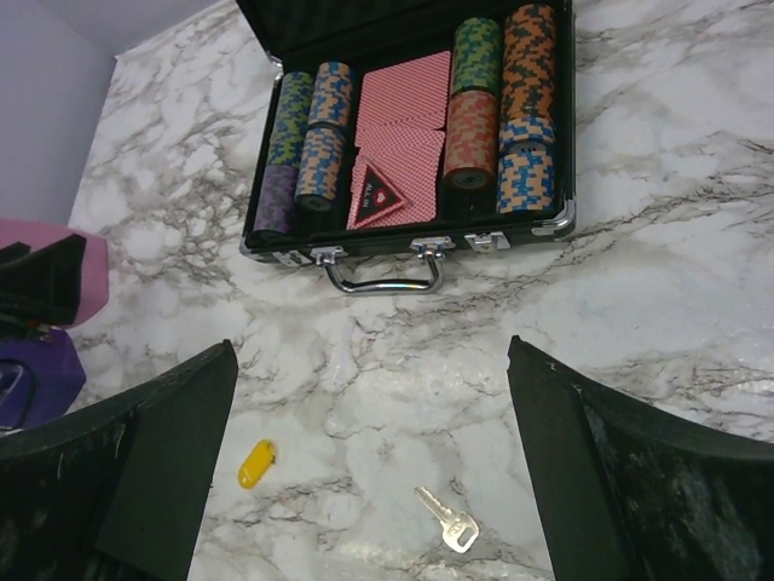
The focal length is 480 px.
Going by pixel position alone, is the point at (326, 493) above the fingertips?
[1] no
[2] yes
1
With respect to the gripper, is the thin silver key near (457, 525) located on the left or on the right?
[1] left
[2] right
2
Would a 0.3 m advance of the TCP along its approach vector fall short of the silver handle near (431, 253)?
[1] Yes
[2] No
2
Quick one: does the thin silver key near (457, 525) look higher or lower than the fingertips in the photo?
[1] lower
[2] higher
1
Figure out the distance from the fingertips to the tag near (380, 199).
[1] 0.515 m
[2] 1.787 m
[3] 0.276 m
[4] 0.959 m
3
